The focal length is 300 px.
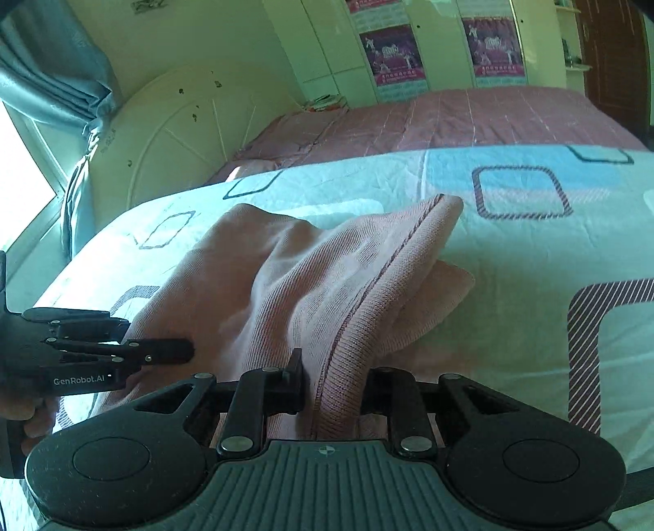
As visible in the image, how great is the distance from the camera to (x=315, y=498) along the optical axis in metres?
0.04

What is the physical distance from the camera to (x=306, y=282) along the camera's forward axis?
0.17m

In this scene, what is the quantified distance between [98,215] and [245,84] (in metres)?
1.22

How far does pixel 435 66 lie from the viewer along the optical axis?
1.67m

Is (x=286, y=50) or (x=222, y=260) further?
(x=286, y=50)

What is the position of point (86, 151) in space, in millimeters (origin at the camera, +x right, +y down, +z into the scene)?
(-949, -513, 833)

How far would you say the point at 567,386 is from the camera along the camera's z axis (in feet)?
0.46

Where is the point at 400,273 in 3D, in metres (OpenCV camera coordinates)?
(0.030, -0.004, 0.123)

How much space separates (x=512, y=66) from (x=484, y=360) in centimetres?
231.7

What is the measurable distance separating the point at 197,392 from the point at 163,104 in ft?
4.91

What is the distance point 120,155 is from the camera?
3.100 feet

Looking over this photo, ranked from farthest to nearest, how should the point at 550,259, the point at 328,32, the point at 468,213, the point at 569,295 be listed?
1. the point at 328,32
2. the point at 468,213
3. the point at 550,259
4. the point at 569,295

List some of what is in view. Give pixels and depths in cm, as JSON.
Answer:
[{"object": "patterned sheet", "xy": [531, 253], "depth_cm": 21.7}]

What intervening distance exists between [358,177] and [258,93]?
5.719ft

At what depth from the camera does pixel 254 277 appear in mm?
221

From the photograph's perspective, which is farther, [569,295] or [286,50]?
[286,50]

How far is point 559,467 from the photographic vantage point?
40 mm

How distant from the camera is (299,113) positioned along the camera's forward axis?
5.847 feet
